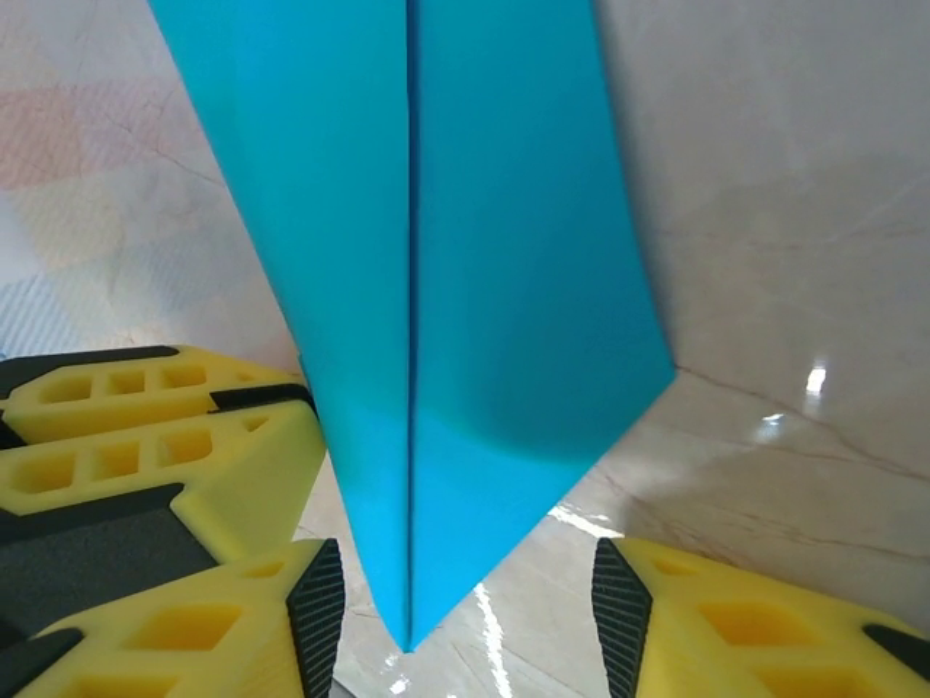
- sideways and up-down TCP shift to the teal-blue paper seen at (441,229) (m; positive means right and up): -0.004, 0.050
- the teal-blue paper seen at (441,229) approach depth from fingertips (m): 0.021
